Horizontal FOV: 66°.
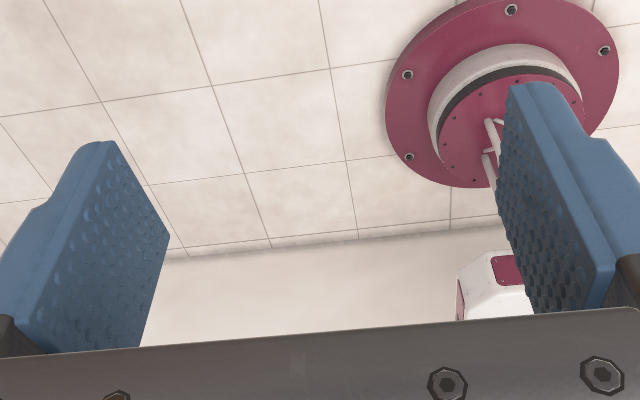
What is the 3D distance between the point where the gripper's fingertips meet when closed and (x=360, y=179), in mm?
1347

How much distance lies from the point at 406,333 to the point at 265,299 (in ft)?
5.019

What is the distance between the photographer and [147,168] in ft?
4.737

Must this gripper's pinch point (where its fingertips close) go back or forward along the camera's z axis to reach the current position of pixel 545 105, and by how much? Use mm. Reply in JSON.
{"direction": "back", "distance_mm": 28}

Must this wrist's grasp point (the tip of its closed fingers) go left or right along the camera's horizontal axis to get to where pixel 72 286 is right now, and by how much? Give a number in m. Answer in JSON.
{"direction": "left", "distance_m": 0.049}

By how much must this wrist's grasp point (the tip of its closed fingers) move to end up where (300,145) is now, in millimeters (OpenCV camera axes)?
(-53, -144, 1249)

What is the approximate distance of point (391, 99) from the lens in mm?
1218

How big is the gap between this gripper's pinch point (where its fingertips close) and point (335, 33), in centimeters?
108.2

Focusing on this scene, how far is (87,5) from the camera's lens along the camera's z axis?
3.609ft

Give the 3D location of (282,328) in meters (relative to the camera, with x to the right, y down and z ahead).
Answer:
(-0.112, 0.383, 1.472)

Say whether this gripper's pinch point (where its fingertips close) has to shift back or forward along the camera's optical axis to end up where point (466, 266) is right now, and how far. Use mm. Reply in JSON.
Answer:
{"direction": "forward", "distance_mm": 618}

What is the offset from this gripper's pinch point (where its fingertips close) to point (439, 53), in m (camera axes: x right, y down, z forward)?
(0.274, -0.327, 0.998)

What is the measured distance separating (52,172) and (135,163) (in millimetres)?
257

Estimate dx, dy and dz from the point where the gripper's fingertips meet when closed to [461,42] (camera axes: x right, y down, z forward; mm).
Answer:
(319, -346, 979)

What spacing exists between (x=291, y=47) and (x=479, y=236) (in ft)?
2.822

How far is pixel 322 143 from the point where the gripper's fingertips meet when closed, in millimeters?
1253

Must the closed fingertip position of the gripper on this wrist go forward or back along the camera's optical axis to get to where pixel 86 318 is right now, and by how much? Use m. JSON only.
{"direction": "back", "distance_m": 0.027}

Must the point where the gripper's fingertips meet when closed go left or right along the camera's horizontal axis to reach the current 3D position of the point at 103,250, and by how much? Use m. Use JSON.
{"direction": "left", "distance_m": 0.048}

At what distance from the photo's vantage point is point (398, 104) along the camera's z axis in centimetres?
122.8

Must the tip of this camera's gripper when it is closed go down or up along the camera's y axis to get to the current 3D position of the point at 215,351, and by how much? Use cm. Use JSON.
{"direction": "down", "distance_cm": 2.9}
